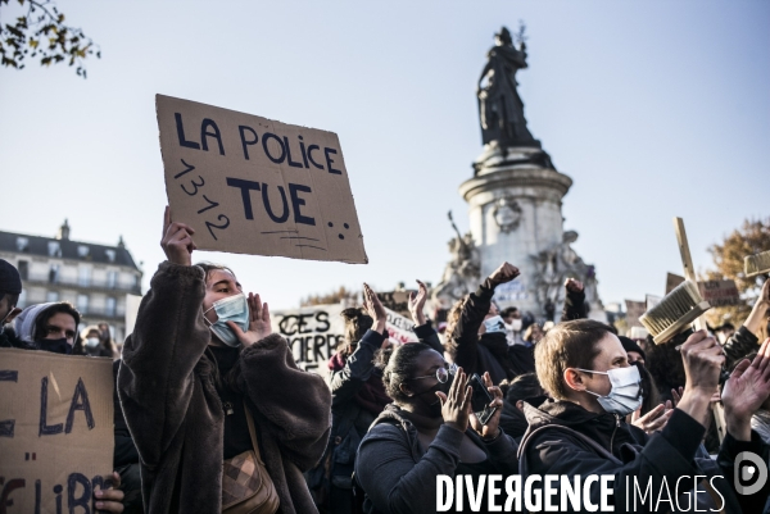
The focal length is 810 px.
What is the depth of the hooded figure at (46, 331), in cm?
437.5
